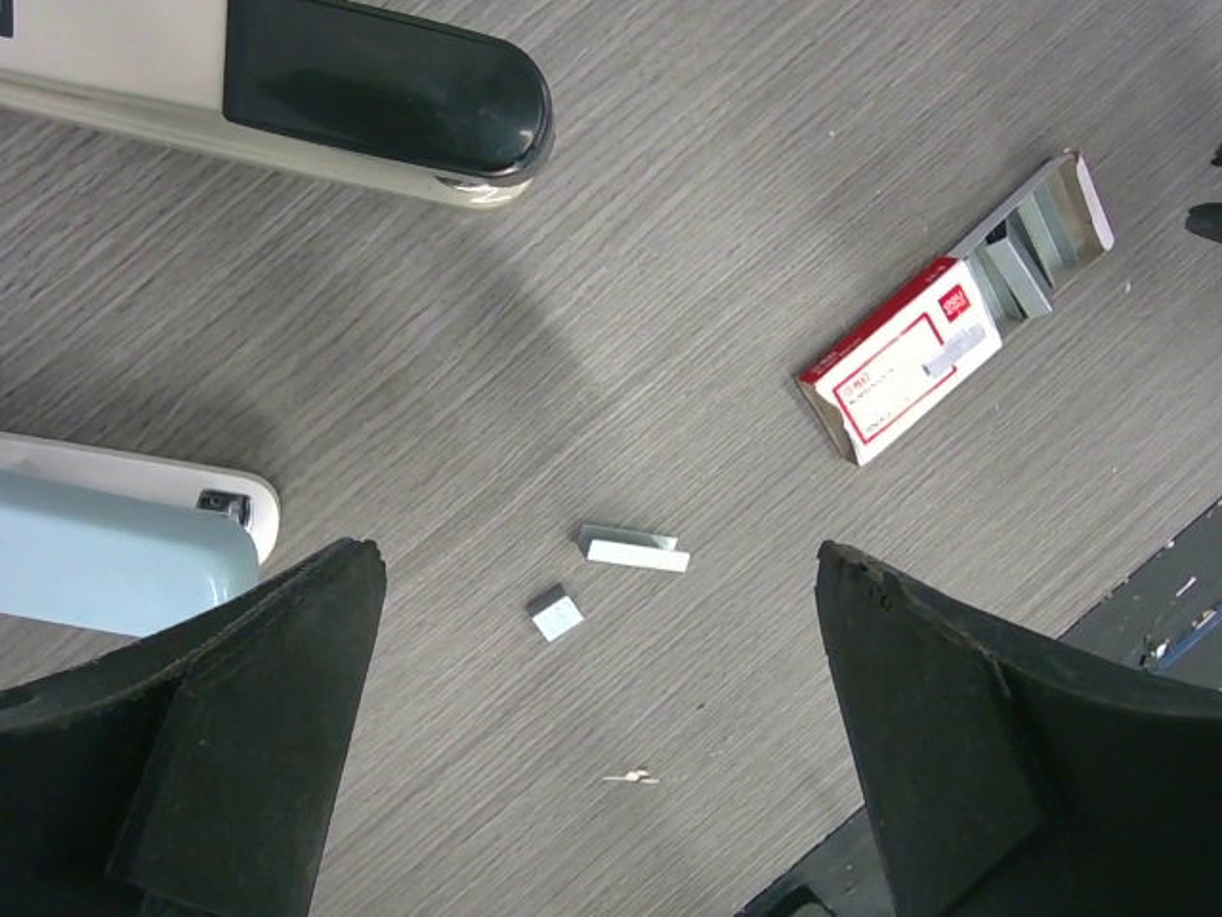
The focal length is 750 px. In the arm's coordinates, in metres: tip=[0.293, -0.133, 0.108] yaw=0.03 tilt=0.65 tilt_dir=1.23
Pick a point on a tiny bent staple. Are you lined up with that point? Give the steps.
Tiny bent staple: pixel (631, 776)
Spot straight below the gripper: (518, 439)
Offset right in the picture: about 0.041 m
Offset up in the picture: about -0.139 m
Picture right, in the arm's axes = (cos(yaw), sin(yaw)) = (cos(0.03), sin(0.03)) = (1.000, 0.030)
Picture up, in the arm's axes = (-sin(yaw), cos(yaw)) = (-0.030, 1.000)
Move = offset right * picture right + offset up * picture up = 0.041 * (1.000, 0.030) + (-0.139) * (-0.030, 1.000) = (0.045, -0.138) m
Target = tip + move = (0.293, -0.133) + (0.045, -0.138) = (0.338, -0.271) m
Distance to move = sqrt(0.045^2 + (-0.138)^2) = 0.145 m
Lined up (within 0.02 m)? 0.145 >= 0.02, so no
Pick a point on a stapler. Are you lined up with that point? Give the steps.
Stapler: pixel (121, 554)
Spot straight below the gripper: (518, 439)
Offset right in the picture: about -0.098 m
Offset up in the picture: about -0.007 m
Picture right, in the arm's axes = (cos(yaw), sin(yaw)) = (cos(0.03), sin(0.03)) = (1.000, 0.030)
Picture up, in the arm's axes = (-sin(yaw), cos(yaw)) = (-0.030, 1.000)
Move = offset right * picture right + offset up * picture up = -0.098 * (1.000, 0.030) + (-0.007) * (-0.030, 1.000) = (-0.098, -0.010) m
Target = tip + move = (0.293, -0.133) + (-0.098, -0.010) = (0.195, -0.143) m
Distance to move = sqrt((-0.098)^2 + (-0.010)^2) = 0.099 m
Lined up (within 0.02 m)? 0.099 >= 0.02, so no
